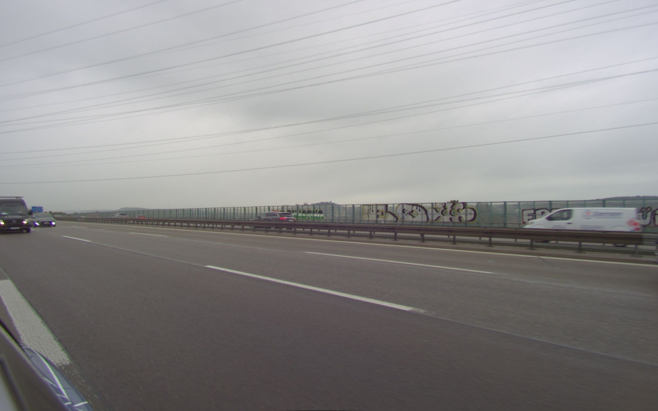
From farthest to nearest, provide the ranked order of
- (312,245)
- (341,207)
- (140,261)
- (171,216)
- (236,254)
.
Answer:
(171,216) > (341,207) > (312,245) > (236,254) > (140,261)

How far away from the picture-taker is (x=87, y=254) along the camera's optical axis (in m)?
13.1

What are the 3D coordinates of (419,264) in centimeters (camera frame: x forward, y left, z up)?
(952, -266, -163)

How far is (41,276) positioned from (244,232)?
1559 centimetres

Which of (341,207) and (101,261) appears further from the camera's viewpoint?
(341,207)

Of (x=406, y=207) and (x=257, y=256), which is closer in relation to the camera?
(x=257, y=256)

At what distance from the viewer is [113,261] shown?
10954mm

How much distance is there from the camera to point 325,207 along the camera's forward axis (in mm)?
45137

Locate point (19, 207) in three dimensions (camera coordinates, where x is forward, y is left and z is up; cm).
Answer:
(2802, 2497, -21)

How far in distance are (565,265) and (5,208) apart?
119 feet

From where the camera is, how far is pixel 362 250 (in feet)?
43.3

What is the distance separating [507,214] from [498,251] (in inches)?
845

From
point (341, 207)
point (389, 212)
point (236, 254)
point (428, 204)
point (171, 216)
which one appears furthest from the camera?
point (171, 216)

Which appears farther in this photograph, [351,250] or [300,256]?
[351,250]

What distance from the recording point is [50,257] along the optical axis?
12402mm

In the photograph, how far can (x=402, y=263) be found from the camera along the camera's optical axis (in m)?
9.76

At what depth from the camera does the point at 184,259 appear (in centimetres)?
1112

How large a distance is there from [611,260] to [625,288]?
1.83ft

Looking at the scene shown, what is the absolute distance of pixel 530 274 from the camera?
7.76 metres

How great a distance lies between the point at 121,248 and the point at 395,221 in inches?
1127

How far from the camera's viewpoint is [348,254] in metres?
11.9

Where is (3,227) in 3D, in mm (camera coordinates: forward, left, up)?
(25664, 24012, -1698)

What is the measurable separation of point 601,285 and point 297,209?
4337 centimetres
